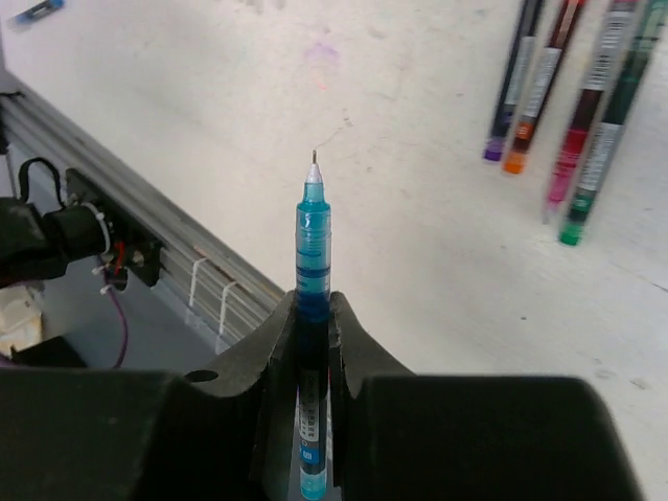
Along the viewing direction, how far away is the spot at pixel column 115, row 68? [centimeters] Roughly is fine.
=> Around 41 cm
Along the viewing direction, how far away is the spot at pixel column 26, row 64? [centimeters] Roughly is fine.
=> Around 52 cm
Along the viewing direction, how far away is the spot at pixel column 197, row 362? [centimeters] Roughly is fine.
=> Around 49 cm
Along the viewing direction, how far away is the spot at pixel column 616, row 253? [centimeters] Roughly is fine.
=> Around 20 cm
